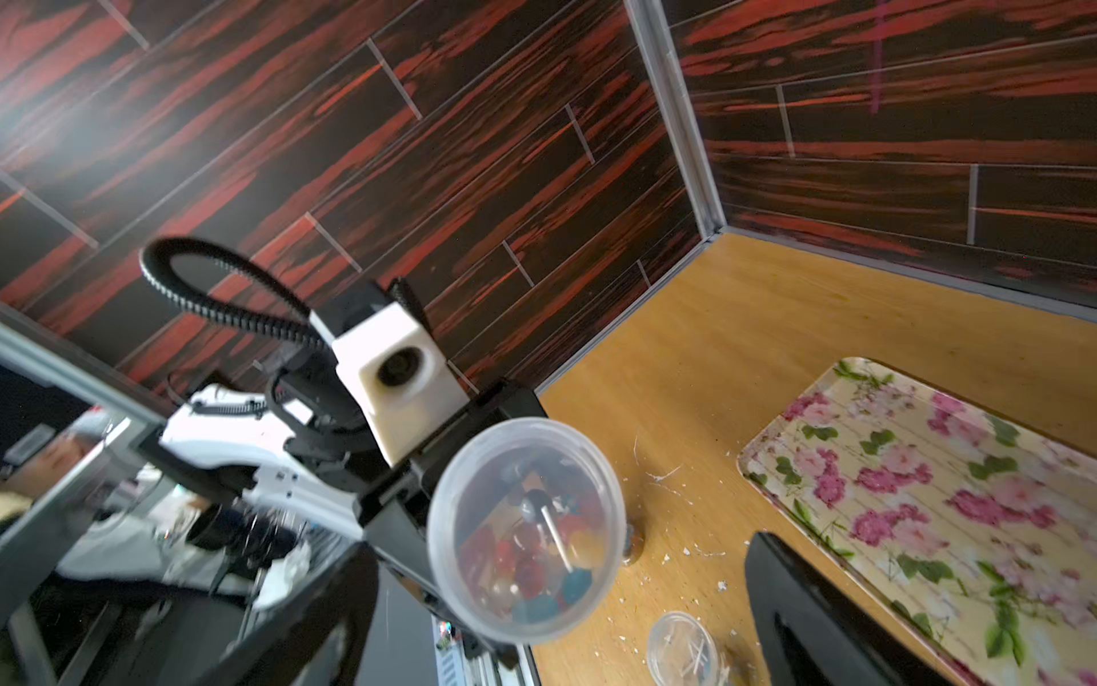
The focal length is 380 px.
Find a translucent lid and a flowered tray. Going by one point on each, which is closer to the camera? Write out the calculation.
Translucent lid: at (683, 653), depth ≈ 31.1 cm
Flowered tray: at (939, 498), depth ≈ 37.2 cm
Comparison: 31.1 < 37.2
Closer to the camera: translucent lid
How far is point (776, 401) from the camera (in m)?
0.527
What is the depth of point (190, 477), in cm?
41.3
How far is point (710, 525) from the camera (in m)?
0.470
